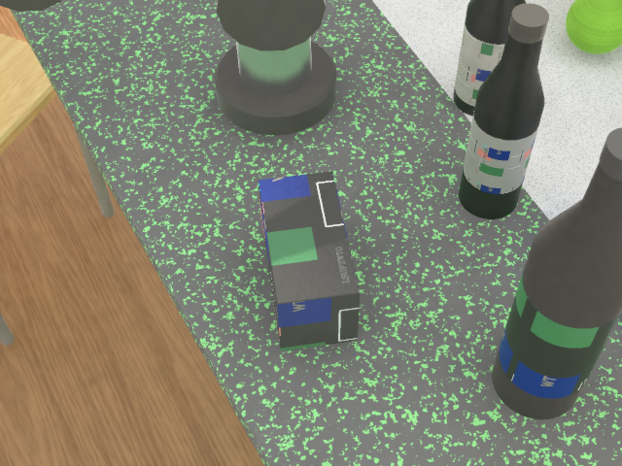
1. am i right that the bottle at 505,119 is further from camera than the surface at 174,179
Return a boolean.
False
2. How far off is the box at 308,261 from whoever took this picture? (in centimeters) Digits only.
74.8
3. farther from camera: the surface at 406,92 than the surface at 472,131? Return a boolean.
True
4. depth from camera for the surface at 514,395
(in centimeters) Digits only.
73.0
5. Camera distance of the surface at 535,125? (in centimeters) Digits only.
78.1
6. How far off is the surface at 600,444 from whoever took this picture? (in centimeters) Digits only.
72.9
7. Depth reading at the surface at 0,142? (in centimeters) Digits only.
157.2
